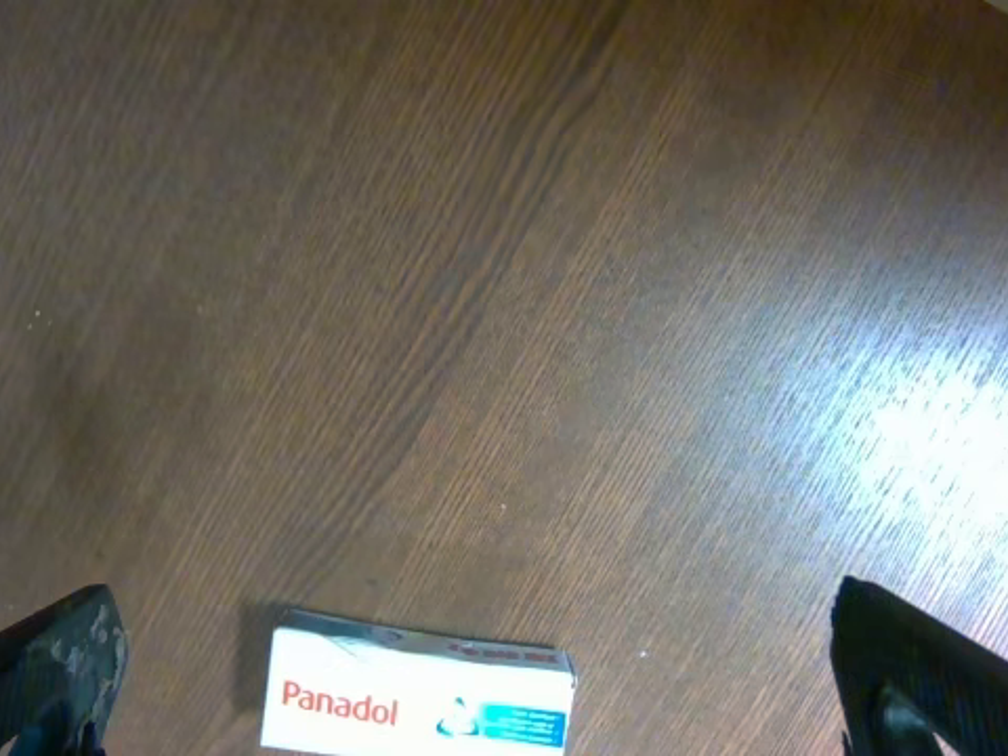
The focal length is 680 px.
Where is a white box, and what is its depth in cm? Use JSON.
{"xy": [381, 691], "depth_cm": 26.9}
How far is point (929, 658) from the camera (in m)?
0.072
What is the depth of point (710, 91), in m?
0.281
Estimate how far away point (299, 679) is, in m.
0.271
